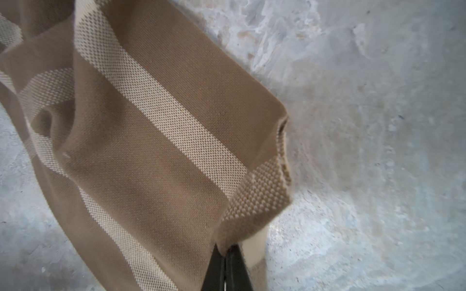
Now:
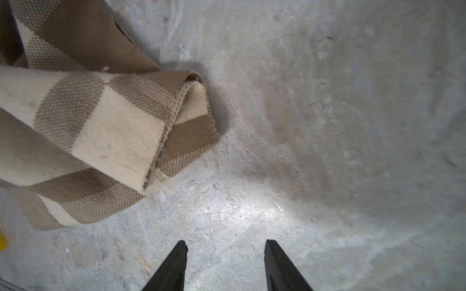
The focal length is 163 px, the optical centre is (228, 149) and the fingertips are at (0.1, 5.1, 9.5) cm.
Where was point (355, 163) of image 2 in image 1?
[403, 217]
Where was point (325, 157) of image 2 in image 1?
[380, 208]
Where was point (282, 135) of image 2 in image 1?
[346, 184]
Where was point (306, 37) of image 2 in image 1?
[382, 111]
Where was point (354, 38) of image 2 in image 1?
[419, 122]
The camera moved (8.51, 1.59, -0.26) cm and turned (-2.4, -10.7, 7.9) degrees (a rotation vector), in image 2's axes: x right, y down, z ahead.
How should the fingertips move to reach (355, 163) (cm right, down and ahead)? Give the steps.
In image 1: (403, 217)
Lens distortion: small
Without the rotation = (403, 217) rotated by (2.4, 10.7, -7.9) degrees = (493, 193)
Disparity in x = 493 - 355 = 138 px
Pixels from centre = 493 - 228 = 265 px
Depth = (focal length * move right - pixels from centre * move ahead) / disparity = (163 * 8.51 - 265 * (-0.26)) / 138 = (1387.13 - (-68.9)) / 138 = 1456.03 / 138 = 10.6 cm
Right of the camera = (x - centre x) * depth / focal length = (355 - 228) * 10.6 / 163 = 8.3 cm
Down from the camera = (y - centre y) * depth / focal length = (163 - 149) * 10.6 / 163 = 0.9 cm
Offset = (right, down, depth) - fingertips = (8.3, 0.9, 10.6) - (0.1, 5.1, 9.5) = (8.2, -4.2, 1.1) cm
Between the fingers? no
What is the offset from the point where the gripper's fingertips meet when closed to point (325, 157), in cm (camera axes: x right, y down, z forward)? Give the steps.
In image 1: (380, 208)
Lens distortion: small
Without the rotation = (380, 208) rotated by (2.4, 10.7, -7.9) degrees = (456, 185)
Disparity in x = 456 - 325 = 131 px
Pixels from centre = 456 - 228 = 228 px
Depth = (focal length * move right - pixels from centre * move ahead) / disparity = (163 * 8.51 - 228 * (-0.26)) / 131 = (1387.13 - (-59.28)) / 131 = 1446.41 / 131 = 11.0 cm
Right of the camera = (x - centre x) * depth / focal length = (325 - 228) * 11.0 / 163 = 6.5 cm
Down from the camera = (y - centre y) * depth / focal length = (157 - 149) * 11.0 / 163 = 0.5 cm
Offset = (right, down, depth) - fingertips = (6.5, 0.5, 11.0) - (0.1, 5.1, 9.5) = (6.4, -4.6, 1.5) cm
Between the fingers? no
